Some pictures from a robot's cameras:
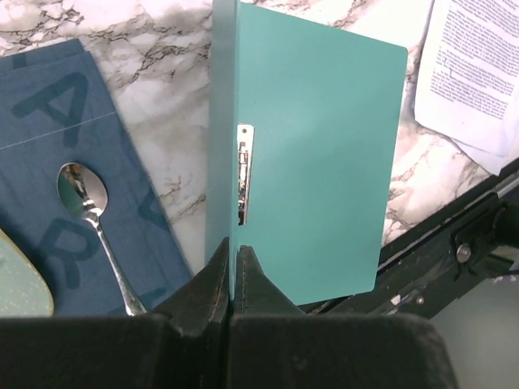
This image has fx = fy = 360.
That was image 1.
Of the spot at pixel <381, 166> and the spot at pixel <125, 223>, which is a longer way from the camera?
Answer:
The spot at pixel <381, 166>, I'd say.
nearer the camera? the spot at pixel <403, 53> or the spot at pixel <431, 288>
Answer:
The spot at pixel <403, 53> is closer.
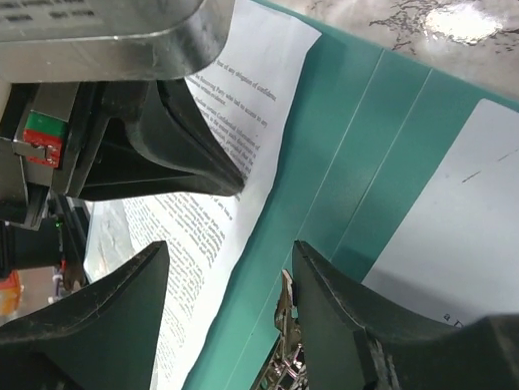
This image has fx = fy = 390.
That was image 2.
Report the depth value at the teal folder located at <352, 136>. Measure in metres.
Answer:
Roughly 0.153 m from the viewpoint.
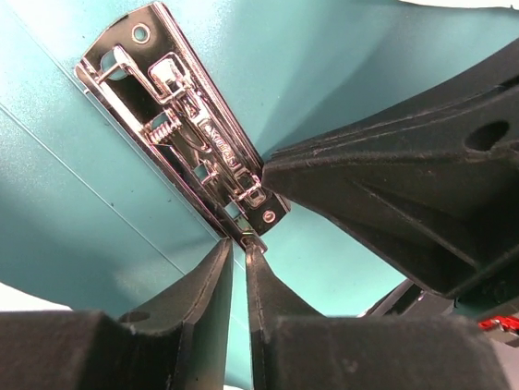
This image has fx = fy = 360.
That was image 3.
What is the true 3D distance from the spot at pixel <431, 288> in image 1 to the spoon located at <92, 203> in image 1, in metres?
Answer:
Roughly 0.466 m in a straight line.
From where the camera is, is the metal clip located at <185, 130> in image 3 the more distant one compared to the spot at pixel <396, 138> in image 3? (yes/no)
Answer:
Yes
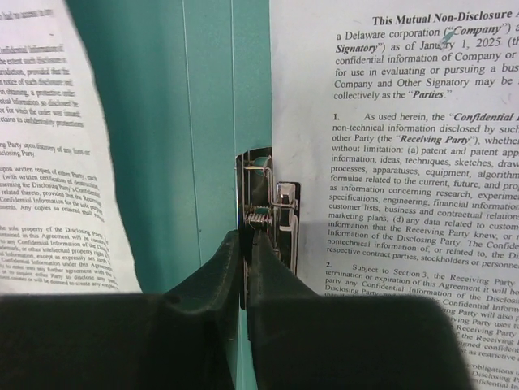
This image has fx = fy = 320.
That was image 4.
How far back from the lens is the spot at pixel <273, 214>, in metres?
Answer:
The spot at pixel <273, 214> sits about 0.149 m away.
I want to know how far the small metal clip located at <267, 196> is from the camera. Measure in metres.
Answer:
Around 0.147 m.
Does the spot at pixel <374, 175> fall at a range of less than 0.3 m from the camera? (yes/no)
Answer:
Yes
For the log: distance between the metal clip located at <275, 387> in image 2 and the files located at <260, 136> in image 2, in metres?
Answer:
It comes to 0.116 m.
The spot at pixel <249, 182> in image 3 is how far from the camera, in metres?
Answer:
0.146 m or so.
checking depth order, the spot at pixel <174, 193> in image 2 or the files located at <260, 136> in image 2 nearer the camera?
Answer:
The files located at <260, 136> in image 2, I think.
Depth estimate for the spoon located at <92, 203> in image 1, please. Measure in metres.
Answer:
About 0.296 m.
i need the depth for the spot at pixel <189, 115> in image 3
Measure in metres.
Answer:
It's 0.126 m away.
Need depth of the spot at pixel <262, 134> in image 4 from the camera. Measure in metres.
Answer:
About 0.151 m.
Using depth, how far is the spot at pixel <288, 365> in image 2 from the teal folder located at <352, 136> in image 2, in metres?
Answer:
They're about 0.098 m apart.
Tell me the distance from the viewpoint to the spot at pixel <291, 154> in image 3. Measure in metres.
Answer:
The depth is 0.135 m.
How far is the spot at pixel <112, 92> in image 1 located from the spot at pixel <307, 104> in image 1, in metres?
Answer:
The distance is about 0.185 m.
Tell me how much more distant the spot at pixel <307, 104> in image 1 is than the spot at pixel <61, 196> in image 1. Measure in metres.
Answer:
About 0.076 m.
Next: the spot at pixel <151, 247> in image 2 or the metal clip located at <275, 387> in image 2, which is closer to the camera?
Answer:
The spot at pixel <151, 247> in image 2.
